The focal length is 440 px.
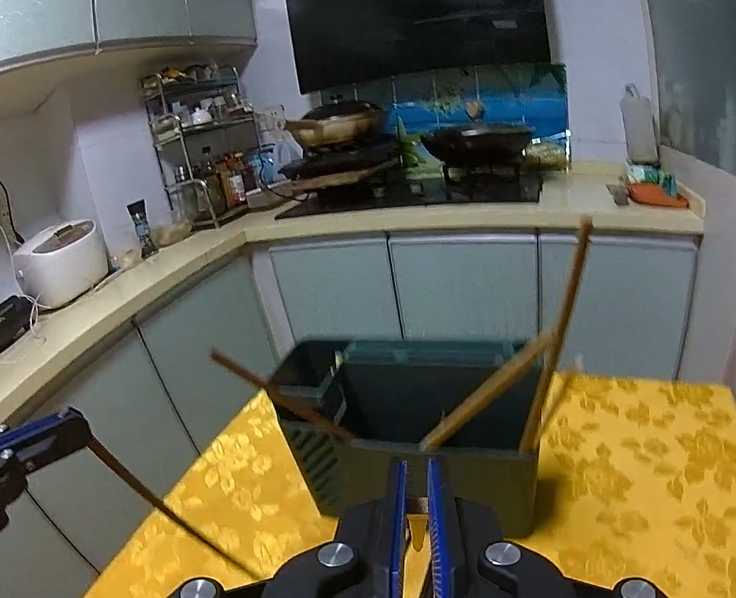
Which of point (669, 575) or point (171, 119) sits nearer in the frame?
point (669, 575)

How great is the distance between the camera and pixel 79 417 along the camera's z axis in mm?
178

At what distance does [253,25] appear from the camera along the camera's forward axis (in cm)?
146.4

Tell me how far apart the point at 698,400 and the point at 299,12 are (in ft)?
5.131

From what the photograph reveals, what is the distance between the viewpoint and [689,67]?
28.58 inches

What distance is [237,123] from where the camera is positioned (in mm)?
1526

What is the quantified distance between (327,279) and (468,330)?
40.2cm

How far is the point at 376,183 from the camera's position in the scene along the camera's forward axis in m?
1.256

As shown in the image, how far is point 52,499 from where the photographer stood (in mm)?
630

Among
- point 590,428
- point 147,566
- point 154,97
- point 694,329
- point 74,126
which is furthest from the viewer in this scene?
point 154,97

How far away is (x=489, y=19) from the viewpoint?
1.083 metres

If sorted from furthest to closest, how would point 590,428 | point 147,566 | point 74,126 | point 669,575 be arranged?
point 74,126 > point 590,428 > point 147,566 > point 669,575

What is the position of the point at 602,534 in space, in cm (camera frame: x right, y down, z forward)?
(20.4, 20.1, 29.8)

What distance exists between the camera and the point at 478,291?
3.384 feet

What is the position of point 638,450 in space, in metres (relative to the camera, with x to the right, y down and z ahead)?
(0.285, 0.152, 0.372)

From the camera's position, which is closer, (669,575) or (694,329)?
(669,575)

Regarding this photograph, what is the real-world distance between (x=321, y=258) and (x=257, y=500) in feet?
2.639

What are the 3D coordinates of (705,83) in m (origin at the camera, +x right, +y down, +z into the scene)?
(0.693, -0.507, 0.640)

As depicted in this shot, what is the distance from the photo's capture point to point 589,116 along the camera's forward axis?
3.936ft

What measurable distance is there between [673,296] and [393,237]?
0.690 m

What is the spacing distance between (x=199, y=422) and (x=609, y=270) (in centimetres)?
108.2

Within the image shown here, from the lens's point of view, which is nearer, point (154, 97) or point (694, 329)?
point (694, 329)

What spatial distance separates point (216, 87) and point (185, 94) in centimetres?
16.7
